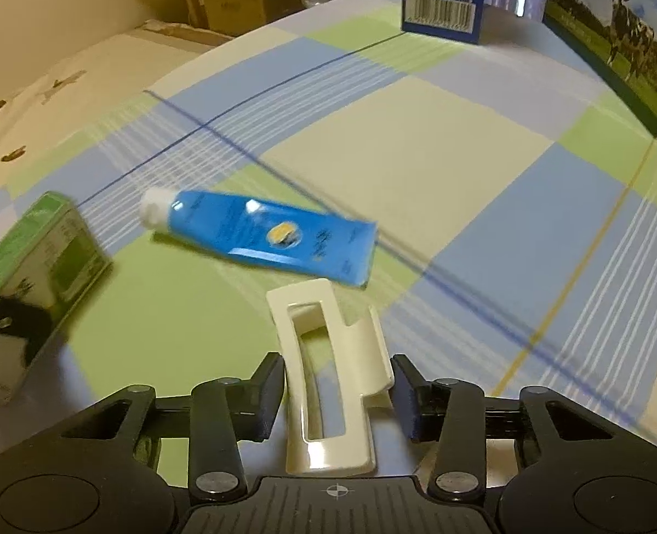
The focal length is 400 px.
Query: depth check: the spot at [261, 404] vs the spot at [314, 145], which is farther
Result: The spot at [314, 145].
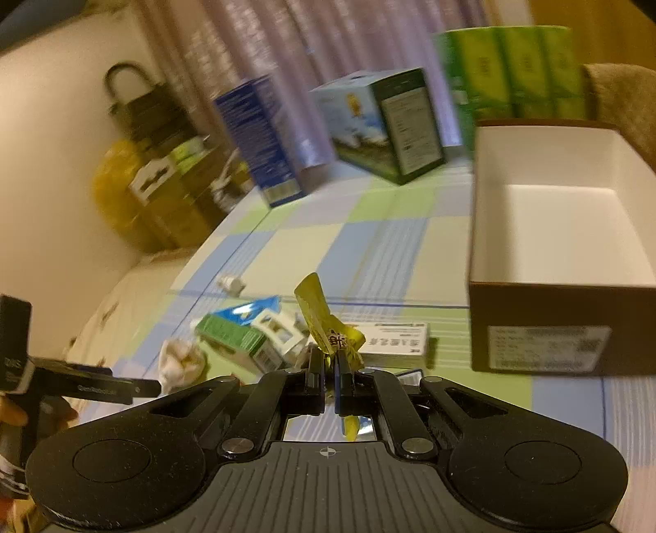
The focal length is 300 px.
Query: depth check: the spot at [379, 222] vs the spot at [470, 386], which is farther
Result: The spot at [379, 222].
